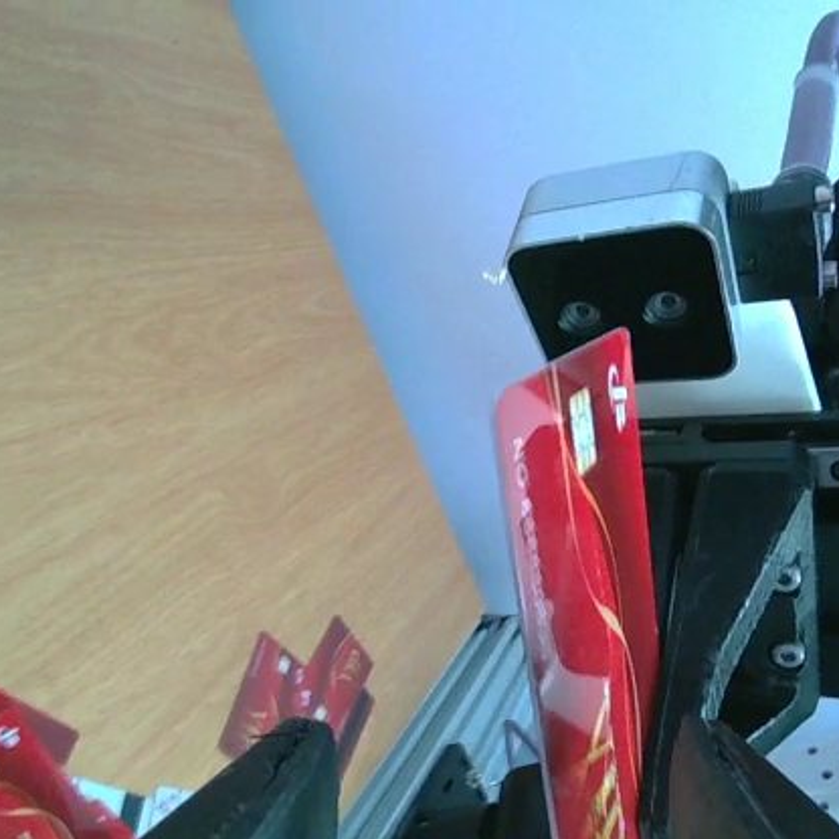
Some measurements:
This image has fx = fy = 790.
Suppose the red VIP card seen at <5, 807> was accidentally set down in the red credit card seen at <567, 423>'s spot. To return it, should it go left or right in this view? Left.
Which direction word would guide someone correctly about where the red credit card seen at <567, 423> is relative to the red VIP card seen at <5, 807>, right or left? Right.
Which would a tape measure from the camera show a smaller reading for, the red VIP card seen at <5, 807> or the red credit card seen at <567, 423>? The red credit card.
